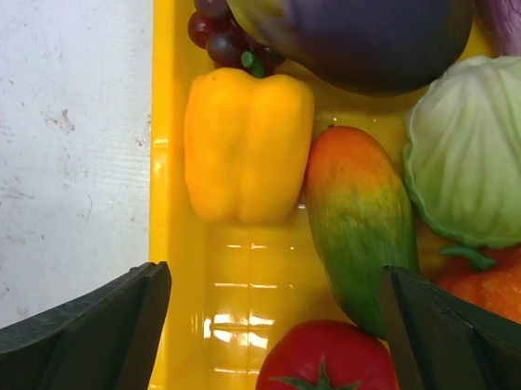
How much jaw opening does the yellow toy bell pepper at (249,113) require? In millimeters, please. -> 63 millimeters
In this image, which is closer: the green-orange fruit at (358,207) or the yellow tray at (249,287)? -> the green-orange fruit
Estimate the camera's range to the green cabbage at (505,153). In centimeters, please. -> 17.5 centimeters
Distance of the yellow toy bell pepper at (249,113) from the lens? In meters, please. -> 0.192 meters
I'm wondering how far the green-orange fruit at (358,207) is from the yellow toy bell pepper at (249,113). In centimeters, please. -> 7.0 centimeters
